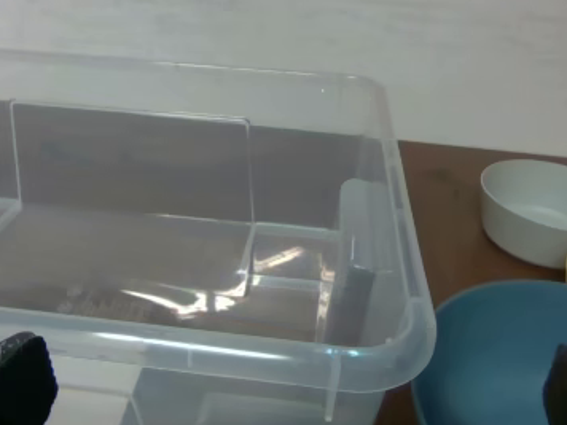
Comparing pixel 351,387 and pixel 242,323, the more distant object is pixel 242,323.
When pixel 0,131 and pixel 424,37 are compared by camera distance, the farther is pixel 424,37.
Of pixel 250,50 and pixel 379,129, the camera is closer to pixel 379,129.
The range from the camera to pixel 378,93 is 14.3 inches.
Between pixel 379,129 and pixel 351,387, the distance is 7.4 inches.
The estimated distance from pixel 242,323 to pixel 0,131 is 10.1 inches.
